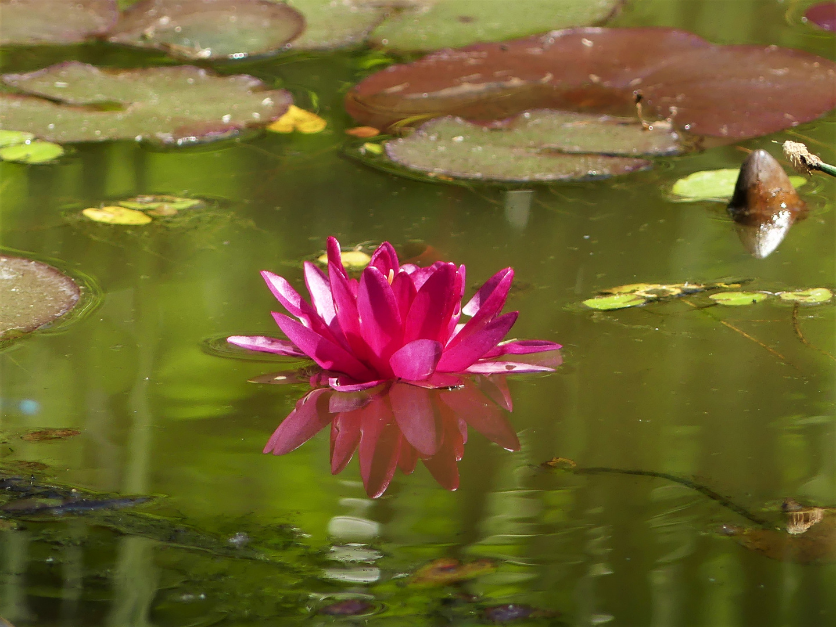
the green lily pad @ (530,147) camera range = 26 in
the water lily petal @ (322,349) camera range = 19 in
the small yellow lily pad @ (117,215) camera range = 24 in
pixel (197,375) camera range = 20 in
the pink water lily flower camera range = 19 in
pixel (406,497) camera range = 18 in
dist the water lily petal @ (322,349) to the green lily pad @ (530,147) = 9 in
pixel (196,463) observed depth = 18 in
